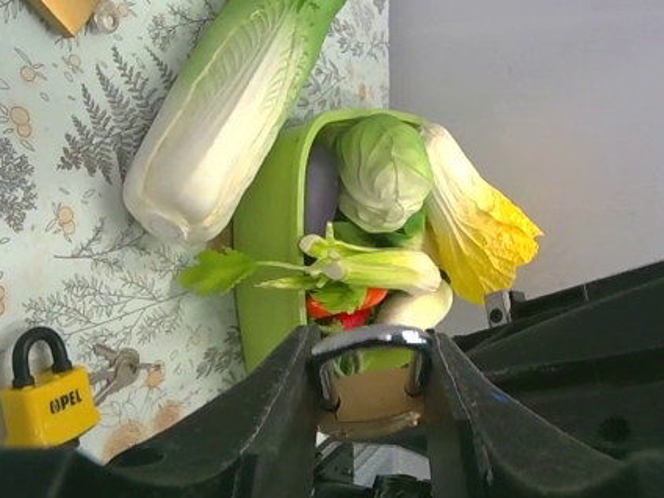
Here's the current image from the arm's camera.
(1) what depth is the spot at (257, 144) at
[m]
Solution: 0.418 m
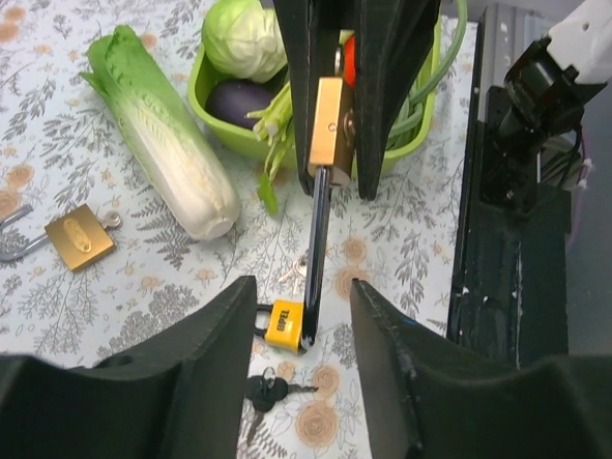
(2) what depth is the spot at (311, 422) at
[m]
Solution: 0.382 m
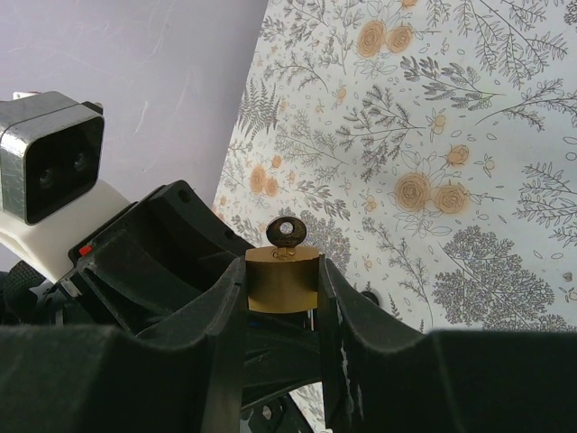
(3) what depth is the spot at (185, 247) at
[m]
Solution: 0.185 m
